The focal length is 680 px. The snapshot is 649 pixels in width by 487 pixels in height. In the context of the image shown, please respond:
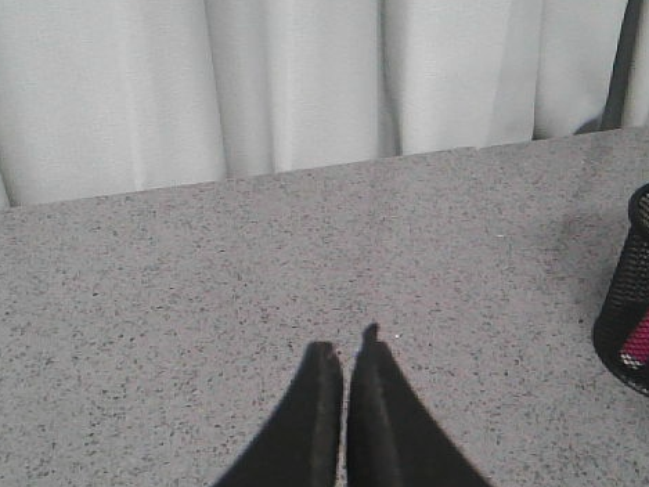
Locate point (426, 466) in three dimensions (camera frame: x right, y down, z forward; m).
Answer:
(0.011, 0.025, 0.077)

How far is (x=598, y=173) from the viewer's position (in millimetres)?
568

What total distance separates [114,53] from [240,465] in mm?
432

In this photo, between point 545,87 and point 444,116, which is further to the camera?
point 545,87

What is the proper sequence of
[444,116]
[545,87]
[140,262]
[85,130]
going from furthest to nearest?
[545,87], [444,116], [85,130], [140,262]

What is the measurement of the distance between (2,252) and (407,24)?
33.4 centimetres

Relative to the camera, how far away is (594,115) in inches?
26.25

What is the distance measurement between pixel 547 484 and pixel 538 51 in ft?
1.192

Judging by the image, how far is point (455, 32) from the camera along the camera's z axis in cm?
52.3

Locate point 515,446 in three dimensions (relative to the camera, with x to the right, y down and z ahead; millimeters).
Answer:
(98, 103, 356)

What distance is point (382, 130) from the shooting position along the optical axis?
580mm

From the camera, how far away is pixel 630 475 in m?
0.343

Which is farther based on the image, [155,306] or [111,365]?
[155,306]

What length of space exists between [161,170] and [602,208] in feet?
1.126

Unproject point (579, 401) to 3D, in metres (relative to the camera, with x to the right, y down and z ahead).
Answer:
(0.140, 0.086, 0.378)

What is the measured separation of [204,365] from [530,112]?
14.74 inches

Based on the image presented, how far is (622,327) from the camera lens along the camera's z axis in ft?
1.275

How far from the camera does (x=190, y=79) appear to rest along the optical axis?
0.483 metres

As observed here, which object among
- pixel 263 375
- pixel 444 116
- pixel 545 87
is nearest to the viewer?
pixel 263 375

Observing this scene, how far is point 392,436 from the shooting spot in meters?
0.083

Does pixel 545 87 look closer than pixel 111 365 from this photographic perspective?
No

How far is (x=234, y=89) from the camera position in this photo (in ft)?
1.724

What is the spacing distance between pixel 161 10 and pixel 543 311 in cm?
31.4
